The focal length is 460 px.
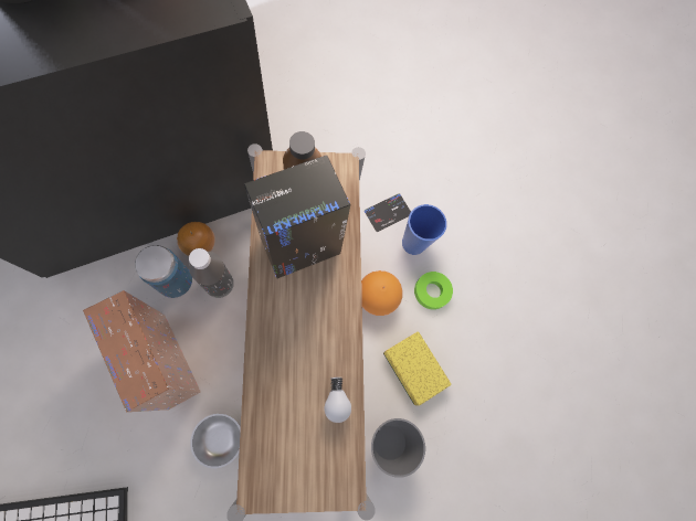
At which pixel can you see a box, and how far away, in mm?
[299, 214], 478 mm

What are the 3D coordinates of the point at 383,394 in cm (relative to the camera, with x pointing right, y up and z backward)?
(6.5, -24.3, -83.1)

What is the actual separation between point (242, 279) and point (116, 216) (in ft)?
0.79

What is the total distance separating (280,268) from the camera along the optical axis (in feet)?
1.94

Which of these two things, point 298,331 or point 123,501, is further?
point 123,501

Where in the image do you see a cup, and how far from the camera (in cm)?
(398,447), 80.3 cm

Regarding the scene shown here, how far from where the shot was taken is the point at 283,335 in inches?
23.99

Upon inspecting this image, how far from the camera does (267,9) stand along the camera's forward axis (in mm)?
1062

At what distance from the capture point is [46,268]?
813 mm

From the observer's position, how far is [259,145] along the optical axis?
689mm

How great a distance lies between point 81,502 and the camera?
0.73 meters

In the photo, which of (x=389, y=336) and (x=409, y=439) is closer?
(x=409, y=439)

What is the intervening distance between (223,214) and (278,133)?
0.22 m

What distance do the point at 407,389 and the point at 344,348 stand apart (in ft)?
0.84

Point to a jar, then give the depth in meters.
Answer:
(162,270), 0.739 meters

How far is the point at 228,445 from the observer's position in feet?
2.57

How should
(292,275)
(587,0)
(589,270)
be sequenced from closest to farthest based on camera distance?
(292,275), (589,270), (587,0)

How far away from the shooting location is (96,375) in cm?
80.2

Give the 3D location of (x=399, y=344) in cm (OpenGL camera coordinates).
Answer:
(9.2, -15.2, -82.5)

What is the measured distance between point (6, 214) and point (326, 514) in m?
0.67
